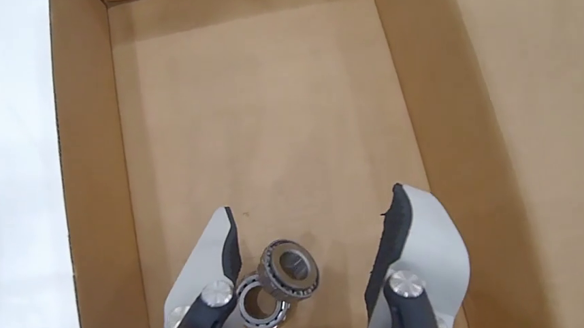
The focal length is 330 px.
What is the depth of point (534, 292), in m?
0.146
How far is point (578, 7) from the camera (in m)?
0.146
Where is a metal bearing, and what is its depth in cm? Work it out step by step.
Pixel: (287, 269)
Opposite edges: (262, 253), (314, 290)
Apparent size = √((314 - 262)² + (290 - 253)²) = 64 px
True size ≈ 3.6 cm
Depth = focal length × true size / apparent size = 330 × 3.6 / 64 = 18.6 cm
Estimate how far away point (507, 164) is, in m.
0.152
